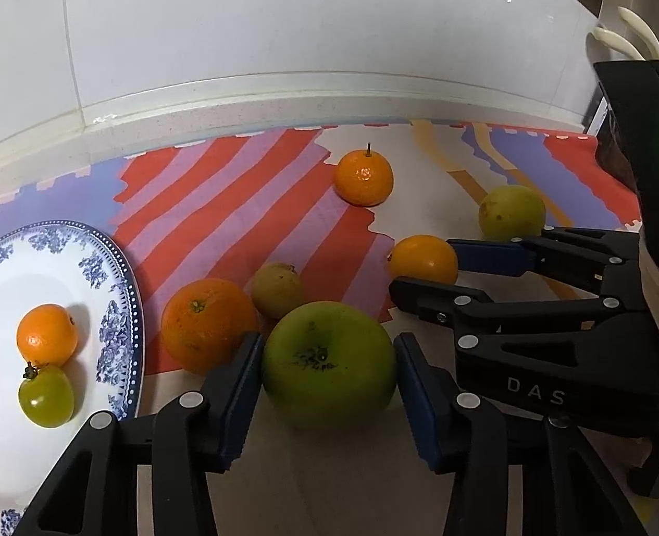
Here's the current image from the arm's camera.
The spot at pixel <273, 215> lies at roughly 203 mm from the camera.
From the camera's viewpoint, the closer of the spot at pixel <358, 525> and the spot at pixel <129, 214> is the spot at pixel <358, 525>.
From where the picture was taken, the spot at pixel <237, 415> is about 78 mm away.
The spot at pixel <362, 139> is at a depth of 272 mm.
The camera sees the spot at pixel <281, 102> at a depth of 244 mm.
The photo places the spot at pixel <289, 151> at a depth of 251 mm.
